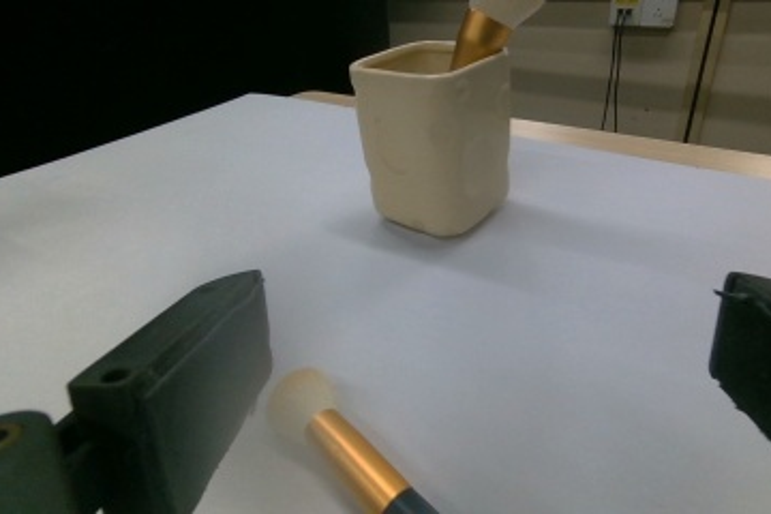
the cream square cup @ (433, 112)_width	95 millimeters
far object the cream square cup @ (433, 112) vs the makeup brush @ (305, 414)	The cream square cup
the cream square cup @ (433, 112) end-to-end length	135 millimeters
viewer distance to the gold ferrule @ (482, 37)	276 millimeters
